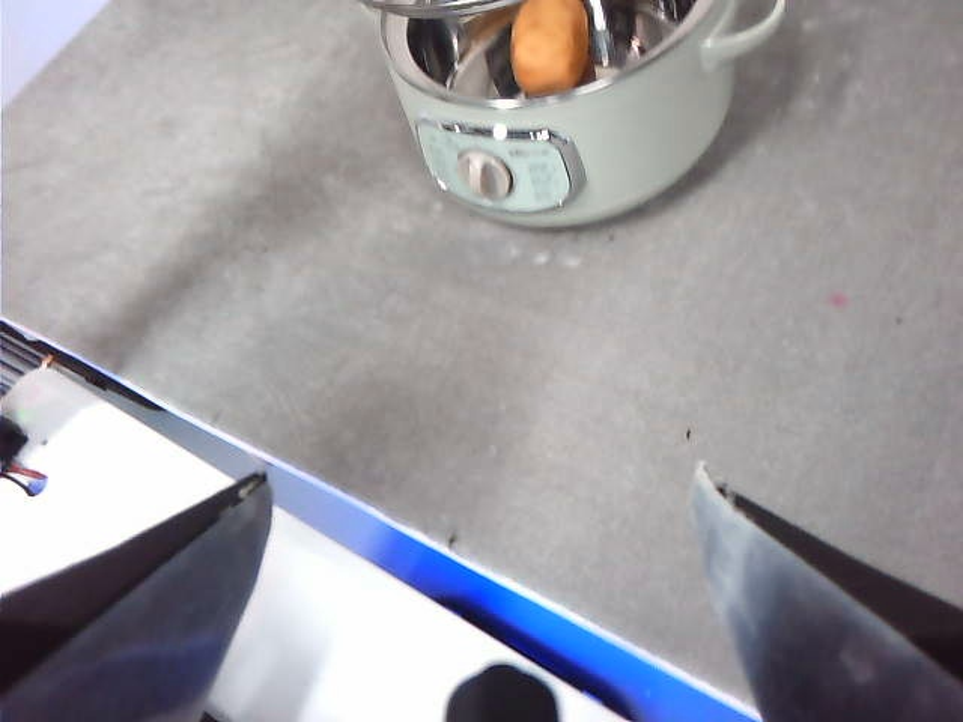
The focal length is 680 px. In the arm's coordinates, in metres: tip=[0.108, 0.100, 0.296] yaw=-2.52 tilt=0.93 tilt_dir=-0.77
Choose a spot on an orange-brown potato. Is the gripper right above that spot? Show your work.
Orange-brown potato: at (549, 30)
Where the gripper would land: (607, 669)
Gap right in the picture ≈ -0.003 m
Gap up in the picture ≈ 0.402 m
Picture right, in the arm's axes = (cos(yaw), sin(yaw)) = (cos(-2.52), sin(-2.52)) = (-0.813, -0.582)
Picture up, in the arm's axes = (-sin(yaw), cos(yaw)) = (0.582, -0.813)
Move = gap right × picture right + gap up × picture up = -0.003 × (-0.813, -0.582) + 0.402 × (0.582, -0.813) = (0.236, -0.325) m
New position = tip + move = (0.108, 0.100) + (0.236, -0.325) = (0.344, -0.225) m
Length of the move = √(0.236² + (-0.325)²) = 0.402 m
Lined up (within 0.02 m)? 0.402 ≥ 0.02, so no
